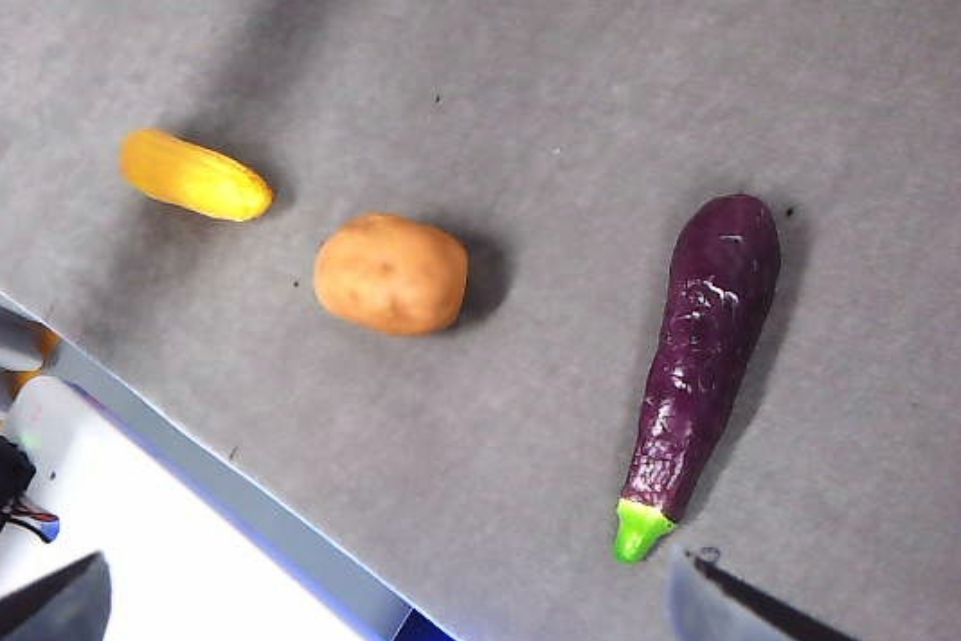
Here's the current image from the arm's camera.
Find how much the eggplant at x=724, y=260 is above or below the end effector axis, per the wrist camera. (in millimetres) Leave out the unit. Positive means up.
8
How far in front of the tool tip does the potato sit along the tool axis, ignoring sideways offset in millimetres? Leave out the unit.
293
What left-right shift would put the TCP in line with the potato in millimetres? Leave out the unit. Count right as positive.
-5
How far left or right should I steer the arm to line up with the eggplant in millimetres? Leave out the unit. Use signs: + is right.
138
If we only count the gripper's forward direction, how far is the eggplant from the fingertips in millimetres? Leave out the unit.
231
